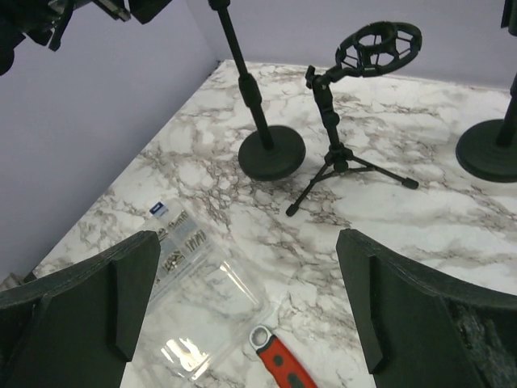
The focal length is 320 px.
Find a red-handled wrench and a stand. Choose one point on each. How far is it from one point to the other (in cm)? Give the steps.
Red-handled wrench: pixel (289, 375), depth ≈ 37.5 cm
Stand: pixel (271, 153), depth ≈ 49.8 cm
Gap across the image ≈ 28.1 cm
Depth gap = 49.8 - 37.5 = 12.3 cm
Straight-line distance = √(gap across the image² + depth gap²) = √(28.1² + 12.3²) = 30.7 cm
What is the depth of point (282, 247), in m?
0.493
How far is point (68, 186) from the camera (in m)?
0.708
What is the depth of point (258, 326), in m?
0.429
